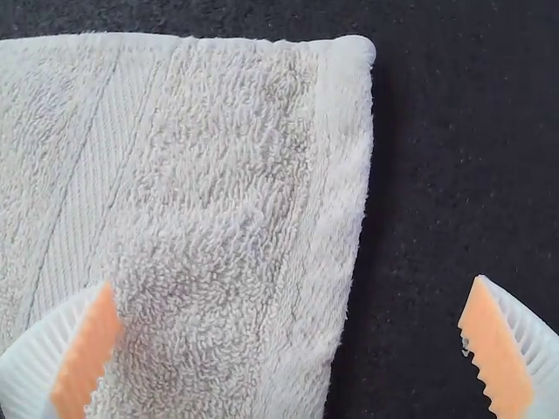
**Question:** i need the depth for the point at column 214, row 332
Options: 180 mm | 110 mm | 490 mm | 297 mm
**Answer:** 110 mm

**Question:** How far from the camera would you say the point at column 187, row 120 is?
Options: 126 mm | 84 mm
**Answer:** 126 mm

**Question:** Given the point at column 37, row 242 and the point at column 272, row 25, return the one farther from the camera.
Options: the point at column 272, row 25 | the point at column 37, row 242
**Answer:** the point at column 272, row 25

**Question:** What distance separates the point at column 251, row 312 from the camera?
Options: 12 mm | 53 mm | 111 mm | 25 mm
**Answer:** 111 mm

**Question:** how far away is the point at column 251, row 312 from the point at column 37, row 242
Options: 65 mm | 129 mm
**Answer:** 65 mm

